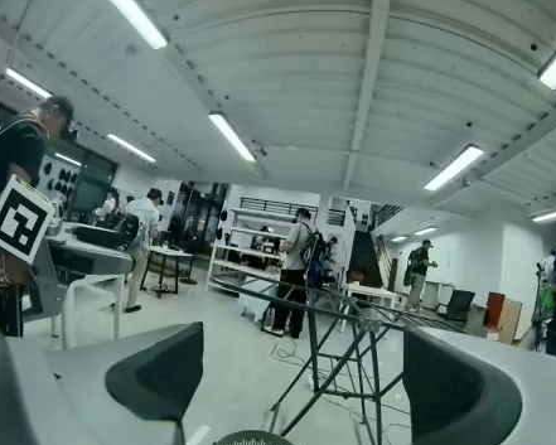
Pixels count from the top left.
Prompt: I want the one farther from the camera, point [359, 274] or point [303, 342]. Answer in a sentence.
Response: Of point [359, 274] and point [303, 342], the more distant from the viewpoint is point [359, 274].

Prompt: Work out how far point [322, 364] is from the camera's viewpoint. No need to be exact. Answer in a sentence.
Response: The depth of point [322, 364] is 1.7 metres.

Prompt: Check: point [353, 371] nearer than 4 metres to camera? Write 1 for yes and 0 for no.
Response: 1

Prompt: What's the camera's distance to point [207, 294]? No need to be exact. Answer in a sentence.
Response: Point [207, 294] has a depth from the camera of 3.6 metres.

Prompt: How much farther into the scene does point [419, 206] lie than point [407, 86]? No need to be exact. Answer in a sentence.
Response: Point [419, 206] is farther from the camera than point [407, 86] by 2.1 metres.

